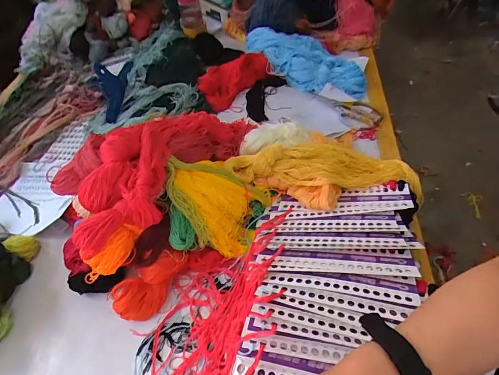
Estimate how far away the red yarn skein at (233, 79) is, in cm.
95.6
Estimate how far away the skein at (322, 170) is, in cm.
67.5
